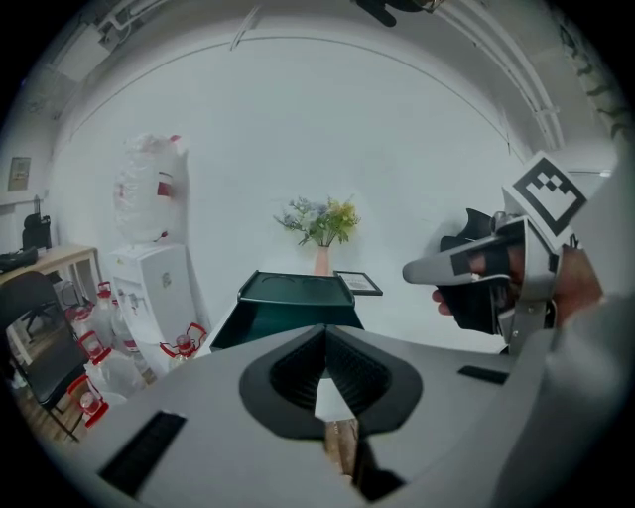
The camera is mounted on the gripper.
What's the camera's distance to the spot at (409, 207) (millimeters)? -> Somewhere near 692 mm.
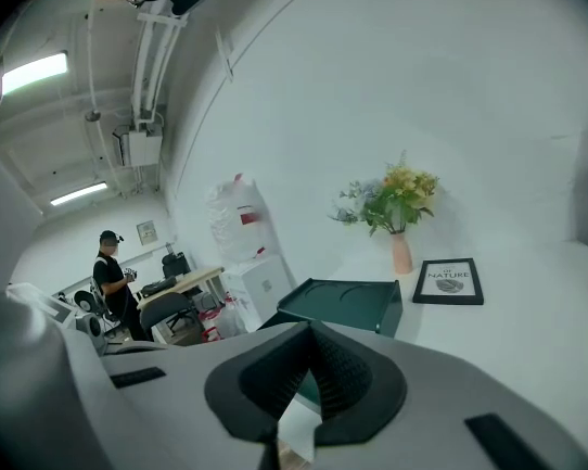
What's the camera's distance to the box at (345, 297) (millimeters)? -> Somewhere near 316 mm.
